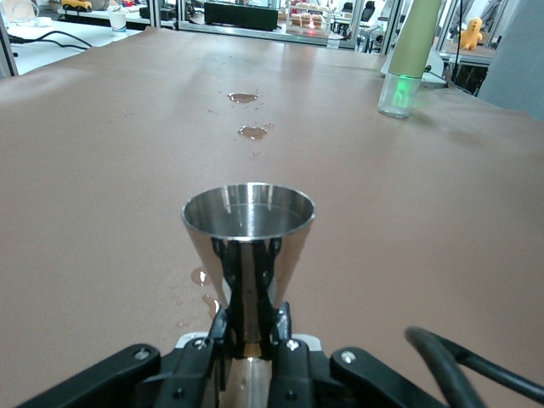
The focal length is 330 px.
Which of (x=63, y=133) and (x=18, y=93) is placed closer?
(x=63, y=133)

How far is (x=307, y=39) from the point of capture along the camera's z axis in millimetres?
2206

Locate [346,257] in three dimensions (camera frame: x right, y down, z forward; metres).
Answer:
(0.065, 0.045, 0.298)

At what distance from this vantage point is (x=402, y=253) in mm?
312

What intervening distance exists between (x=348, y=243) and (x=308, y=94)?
574 mm

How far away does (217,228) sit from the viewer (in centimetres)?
12.6

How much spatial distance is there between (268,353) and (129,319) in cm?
12.3

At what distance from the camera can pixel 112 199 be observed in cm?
33.3

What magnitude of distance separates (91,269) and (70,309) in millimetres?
39

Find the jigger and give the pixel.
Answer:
(248, 234)

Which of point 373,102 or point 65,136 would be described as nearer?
point 65,136

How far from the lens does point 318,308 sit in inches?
9.64

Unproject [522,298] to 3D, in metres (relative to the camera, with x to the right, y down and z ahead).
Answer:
(0.210, 0.077, 0.277)

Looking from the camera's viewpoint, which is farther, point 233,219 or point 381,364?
point 233,219

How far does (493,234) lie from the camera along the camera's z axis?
0.36 meters

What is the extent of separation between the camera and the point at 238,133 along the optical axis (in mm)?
530

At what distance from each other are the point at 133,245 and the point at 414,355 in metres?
0.23

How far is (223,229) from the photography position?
0.419ft
